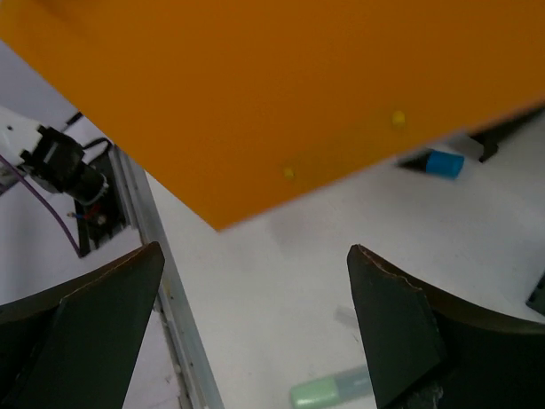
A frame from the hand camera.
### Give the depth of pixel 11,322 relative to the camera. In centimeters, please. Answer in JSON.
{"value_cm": 6.3}

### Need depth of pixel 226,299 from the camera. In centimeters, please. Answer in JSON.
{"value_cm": 42.3}

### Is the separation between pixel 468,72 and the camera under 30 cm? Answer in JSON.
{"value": true}

